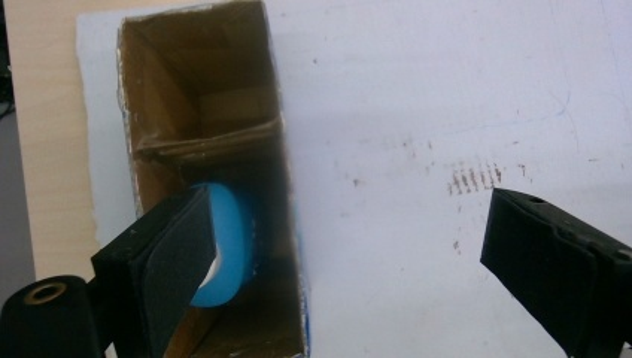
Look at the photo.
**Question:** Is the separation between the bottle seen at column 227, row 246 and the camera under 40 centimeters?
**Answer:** Yes.

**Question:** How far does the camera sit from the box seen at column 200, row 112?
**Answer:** 36.9 centimeters.

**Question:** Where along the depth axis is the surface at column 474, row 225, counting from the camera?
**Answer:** 39.5 centimeters.

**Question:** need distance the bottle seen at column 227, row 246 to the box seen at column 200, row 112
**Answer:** 21.2 centimeters.

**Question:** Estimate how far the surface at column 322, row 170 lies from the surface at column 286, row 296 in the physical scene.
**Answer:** 15.0 centimeters.

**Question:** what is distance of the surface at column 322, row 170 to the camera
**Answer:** 38.6 centimeters.

